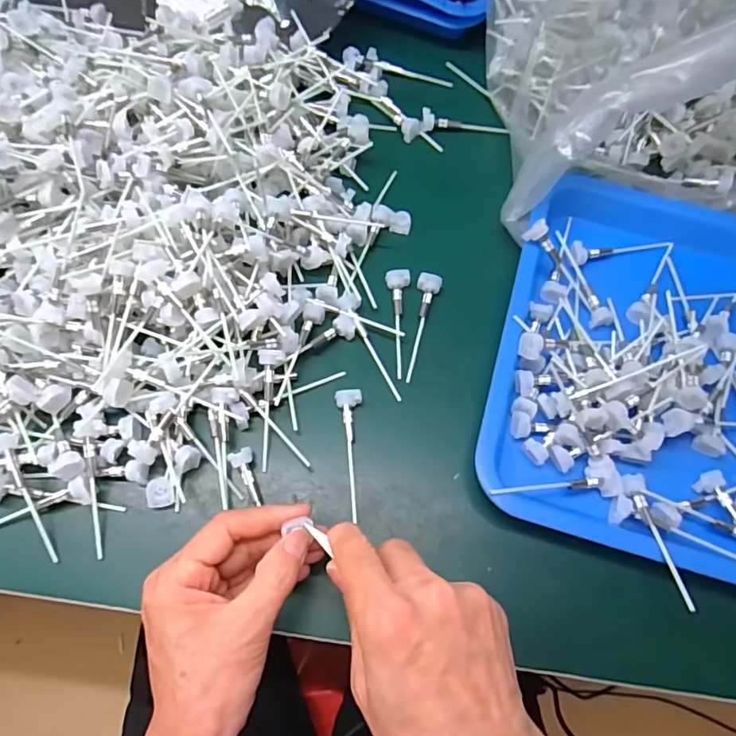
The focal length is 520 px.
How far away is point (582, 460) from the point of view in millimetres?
348

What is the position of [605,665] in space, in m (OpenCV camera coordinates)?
(0.149, 0.186, 0.317)

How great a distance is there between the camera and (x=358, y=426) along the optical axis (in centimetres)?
36.4

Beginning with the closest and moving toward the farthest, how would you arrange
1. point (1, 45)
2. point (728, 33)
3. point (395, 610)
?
point (395, 610)
point (728, 33)
point (1, 45)

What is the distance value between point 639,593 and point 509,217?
0.924ft

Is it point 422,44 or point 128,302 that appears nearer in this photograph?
point 128,302

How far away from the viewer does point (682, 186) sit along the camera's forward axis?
0.449 metres

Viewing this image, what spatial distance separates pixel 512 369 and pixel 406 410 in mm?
80

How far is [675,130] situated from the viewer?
0.439 m

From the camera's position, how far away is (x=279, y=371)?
370mm

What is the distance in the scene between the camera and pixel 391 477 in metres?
0.352

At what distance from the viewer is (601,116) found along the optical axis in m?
0.351

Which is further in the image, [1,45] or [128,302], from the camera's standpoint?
[1,45]

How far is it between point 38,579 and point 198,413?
138 millimetres

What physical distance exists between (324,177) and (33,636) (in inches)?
41.37

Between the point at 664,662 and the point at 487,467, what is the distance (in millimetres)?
158

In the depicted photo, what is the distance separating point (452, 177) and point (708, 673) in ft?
1.390

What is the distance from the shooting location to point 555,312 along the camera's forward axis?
39.5 centimetres

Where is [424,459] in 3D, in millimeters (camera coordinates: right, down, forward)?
(39, 64, 359)

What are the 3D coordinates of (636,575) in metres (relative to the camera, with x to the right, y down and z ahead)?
(0.171, 0.132, 0.324)

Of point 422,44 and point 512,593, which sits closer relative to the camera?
point 512,593

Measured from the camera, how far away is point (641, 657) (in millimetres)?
314

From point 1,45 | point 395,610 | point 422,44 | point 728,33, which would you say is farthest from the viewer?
point 422,44
